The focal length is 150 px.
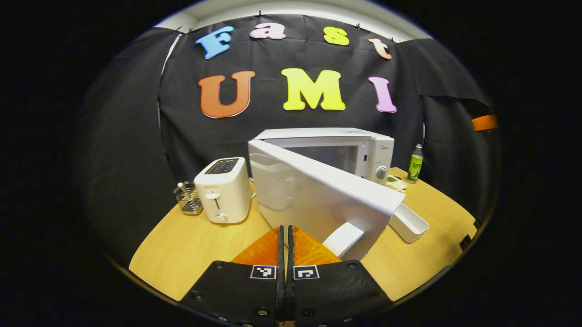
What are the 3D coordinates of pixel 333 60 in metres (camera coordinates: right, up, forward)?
(0.268, 0.759, 0.656)

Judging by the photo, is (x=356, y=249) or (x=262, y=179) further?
(x=262, y=179)

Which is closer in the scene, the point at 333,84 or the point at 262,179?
the point at 262,179

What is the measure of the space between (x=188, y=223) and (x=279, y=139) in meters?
0.413

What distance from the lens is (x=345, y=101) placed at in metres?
0.754

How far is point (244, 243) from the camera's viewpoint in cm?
30.2

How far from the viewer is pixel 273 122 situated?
2.434 feet

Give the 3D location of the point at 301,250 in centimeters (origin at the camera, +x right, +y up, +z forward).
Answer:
(0.8, -7.4, 9.4)

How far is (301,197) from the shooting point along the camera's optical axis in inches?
7.16

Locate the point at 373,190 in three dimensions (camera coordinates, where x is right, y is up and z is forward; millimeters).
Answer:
(73, -24, 111)

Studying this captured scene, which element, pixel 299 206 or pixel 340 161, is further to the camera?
pixel 340 161

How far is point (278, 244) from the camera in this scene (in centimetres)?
10.3

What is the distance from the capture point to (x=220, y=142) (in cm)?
70.4

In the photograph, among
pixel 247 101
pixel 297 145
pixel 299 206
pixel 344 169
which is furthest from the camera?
pixel 247 101

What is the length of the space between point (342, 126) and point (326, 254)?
836 millimetres

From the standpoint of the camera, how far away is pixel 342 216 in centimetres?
12.6

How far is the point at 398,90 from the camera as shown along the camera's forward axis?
0.656m

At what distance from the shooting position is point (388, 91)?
2.261 ft

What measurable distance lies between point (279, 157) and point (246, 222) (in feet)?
0.944

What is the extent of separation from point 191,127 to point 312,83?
0.734 metres

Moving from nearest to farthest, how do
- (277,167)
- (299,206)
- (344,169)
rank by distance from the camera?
(299,206) → (277,167) → (344,169)

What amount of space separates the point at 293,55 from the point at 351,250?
0.993m
